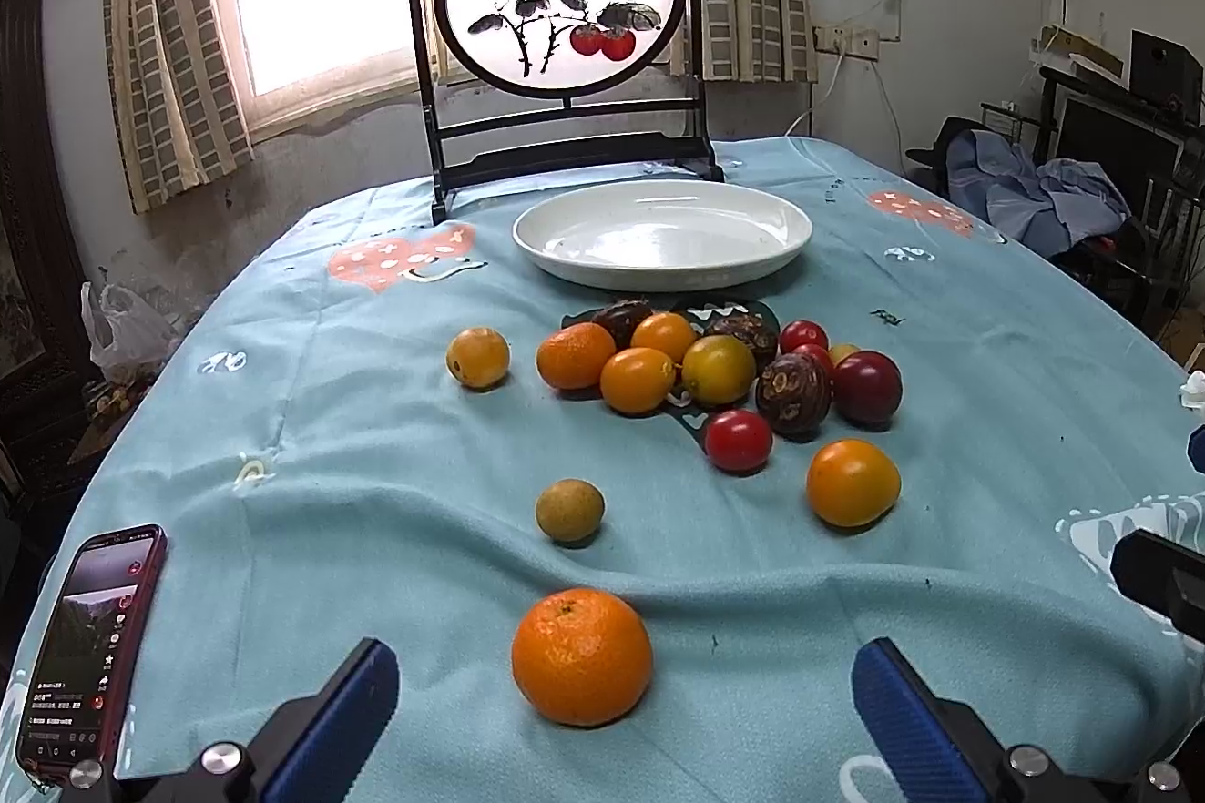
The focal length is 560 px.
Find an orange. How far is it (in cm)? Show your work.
Location: (578, 650)
Edges: (511, 657), (651, 657)
Apparent size = 651 − 511 = 140 px
True size ≈ 4.4 cm
Distance = focal length × true size ÷ apparent size = 560 × 4.4 ÷ 140 = 17.6 cm
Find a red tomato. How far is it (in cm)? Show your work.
Location: (736, 441)
Edges: (705, 441), (771, 441)
Apparent size = 771 − 705 = 66 px
True size ≈ 3.1 cm
Distance = focal length × true size ÷ apparent size = 560 × 3.1 ÷ 66 = 26.3 cm
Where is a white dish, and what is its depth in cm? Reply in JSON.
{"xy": [675, 230], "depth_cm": 48.6}
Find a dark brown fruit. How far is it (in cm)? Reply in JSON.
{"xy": [791, 395], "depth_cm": 26.5}
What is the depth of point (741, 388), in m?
0.29
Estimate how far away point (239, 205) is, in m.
1.02
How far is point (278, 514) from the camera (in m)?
0.25
